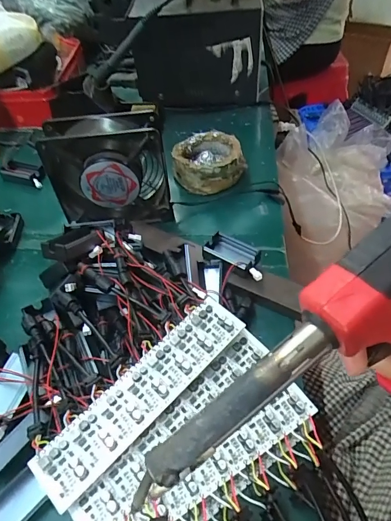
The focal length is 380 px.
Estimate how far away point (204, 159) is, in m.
0.469
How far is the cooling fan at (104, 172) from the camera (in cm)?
42.0
